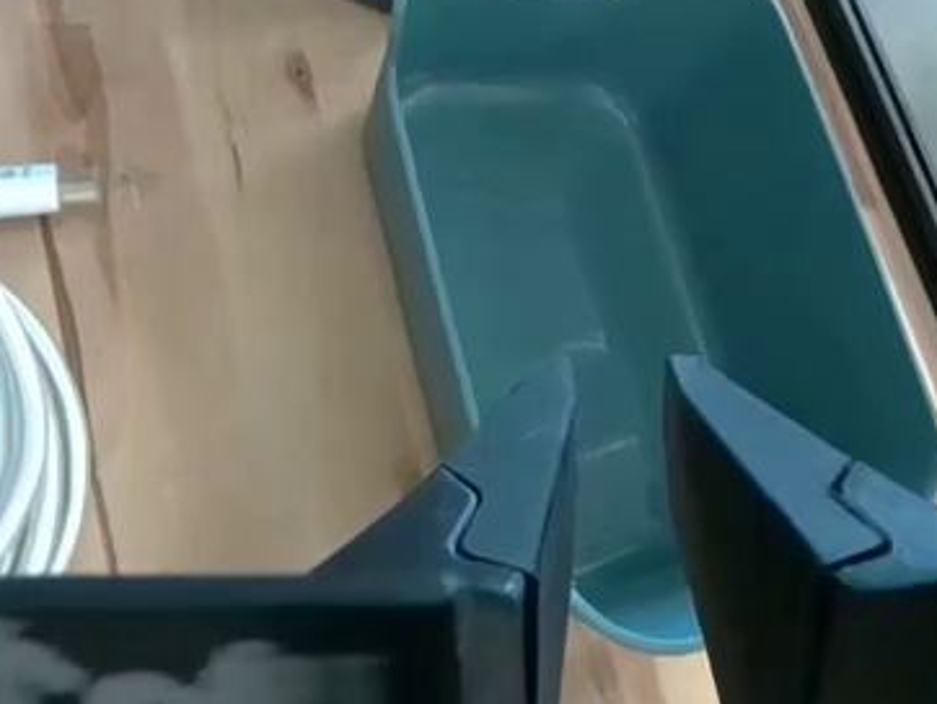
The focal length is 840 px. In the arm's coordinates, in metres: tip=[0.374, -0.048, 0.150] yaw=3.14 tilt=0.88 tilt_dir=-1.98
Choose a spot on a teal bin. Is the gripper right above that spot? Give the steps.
Teal bin: at (614, 239)
Where the gripper would land: (352, 533)
Gap right in the picture ≈ 0.090 m
Gap up in the picture ≈ 0.113 m
Picture right, in the arm's axes = (cos(yaw), sin(yaw)) = (cos(3.14), sin(3.14)) = (-1.000, 0.002)
Picture up, in the arm's axes = (-sin(yaw), cos(yaw)) = (-0.002, -1.000)
Move = gap right × picture right + gap up × picture up = 0.090 × (-1.000, 0.002) + 0.113 × (-0.002, -1.000) = (-0.090, -0.113) m
Target = tip + move = (0.374, -0.048) + (-0.090, -0.113) = (0.284, -0.161) m
Distance to move = √((-0.090)² + (-0.113)²) = 0.144 m
Lined up (within 0.02 m)? 0.144 ≥ 0.02, so no
